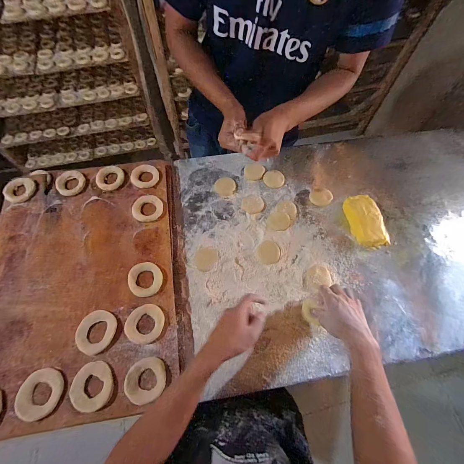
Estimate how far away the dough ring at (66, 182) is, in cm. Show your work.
Opposite edges: (54, 183), (86, 183)
True size ≈ 8.5 cm
Size in the image = 86 - 54 = 32 px
Focal length ≈ 250 px
Distance from the camera = focal length × true size / size in the image = 250 × 8.5 / 32 = 66.4 cm
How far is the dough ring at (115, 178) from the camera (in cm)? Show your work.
Opposite edges: (95, 178), (125, 178)
True size ≈ 8.2 cm
Size in the image = 125 - 95 = 30 px
Distance from the camera = focal length × true size / size in the image = 250 × 8.2 / 30 = 68.3 cm
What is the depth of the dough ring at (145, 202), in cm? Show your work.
Opposite edges: (131, 209), (163, 209)
True size ≈ 8.4 cm
Size in the image = 163 - 131 = 32 px
Distance from the camera = focal length × true size / size in the image = 250 × 8.4 / 32 = 65.6 cm
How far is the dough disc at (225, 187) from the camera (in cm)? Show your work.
Opposite edges: (213, 187), (236, 187)
True size ≈ 6.7 cm
Size in the image = 236 - 213 = 23 px
Distance from the camera = focal length × true size / size in the image = 250 × 6.7 / 23 = 72.8 cm
